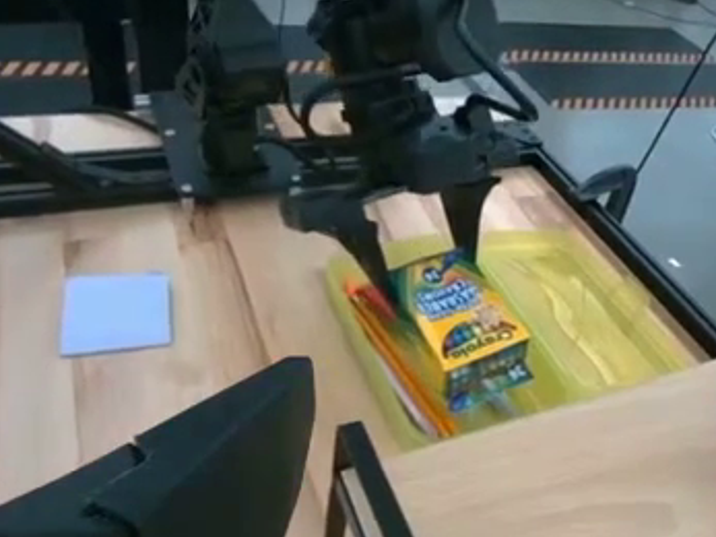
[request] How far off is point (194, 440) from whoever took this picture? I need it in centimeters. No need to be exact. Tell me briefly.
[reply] Measured from the camera, point (194, 440) is 8 cm away.
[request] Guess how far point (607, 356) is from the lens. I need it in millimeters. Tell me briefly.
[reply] Point (607, 356) lies at roughly 580 mm from the camera.
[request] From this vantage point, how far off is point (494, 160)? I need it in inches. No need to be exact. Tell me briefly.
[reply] Point (494, 160) has a depth from the camera of 19 in.
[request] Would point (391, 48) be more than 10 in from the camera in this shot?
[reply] Yes.
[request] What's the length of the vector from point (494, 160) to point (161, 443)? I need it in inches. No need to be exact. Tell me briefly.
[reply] The straight-line distance between point (494, 160) and point (161, 443) is 18 in.
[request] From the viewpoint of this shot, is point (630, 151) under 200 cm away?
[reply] No.
